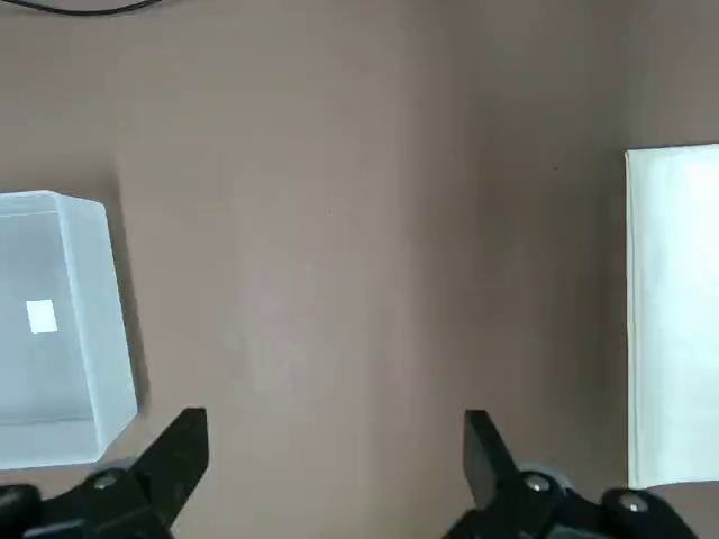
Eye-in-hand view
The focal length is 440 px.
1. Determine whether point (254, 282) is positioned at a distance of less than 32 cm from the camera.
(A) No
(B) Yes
A
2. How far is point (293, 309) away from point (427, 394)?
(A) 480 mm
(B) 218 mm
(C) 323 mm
B
